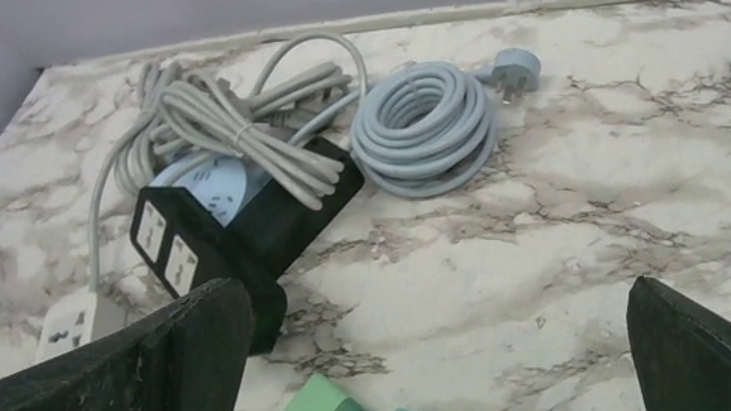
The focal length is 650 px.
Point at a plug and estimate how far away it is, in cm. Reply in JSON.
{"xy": [86, 318], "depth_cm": 48.5}
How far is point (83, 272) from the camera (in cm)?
56.6
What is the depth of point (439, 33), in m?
0.594
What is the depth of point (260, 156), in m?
0.462
